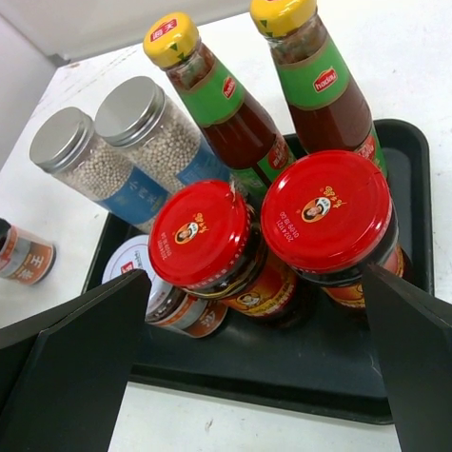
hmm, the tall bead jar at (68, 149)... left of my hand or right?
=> I'm going with left.
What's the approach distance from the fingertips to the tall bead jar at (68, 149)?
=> 5.9 in.
